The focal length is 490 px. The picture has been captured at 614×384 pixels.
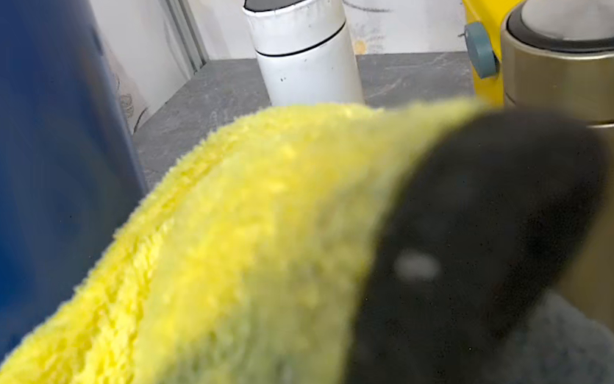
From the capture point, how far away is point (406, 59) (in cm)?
67.7

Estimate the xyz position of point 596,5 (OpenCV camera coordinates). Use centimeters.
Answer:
(11.0, -6.9, 21.5)

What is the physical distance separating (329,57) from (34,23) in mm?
268

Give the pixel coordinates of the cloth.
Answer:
[179, 330]

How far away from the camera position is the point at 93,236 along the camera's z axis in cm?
8.9

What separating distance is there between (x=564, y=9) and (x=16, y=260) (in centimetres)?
22.1

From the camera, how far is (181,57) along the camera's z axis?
84.3 centimetres

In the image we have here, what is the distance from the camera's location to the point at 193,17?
851 mm

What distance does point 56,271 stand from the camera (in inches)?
3.30

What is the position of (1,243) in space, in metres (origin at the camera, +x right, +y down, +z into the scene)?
(-0.052, 0.008, 0.076)

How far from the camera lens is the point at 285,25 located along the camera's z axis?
12.24 inches

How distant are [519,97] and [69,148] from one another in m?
0.196

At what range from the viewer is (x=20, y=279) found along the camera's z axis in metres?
0.080

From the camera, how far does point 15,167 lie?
0.247 ft
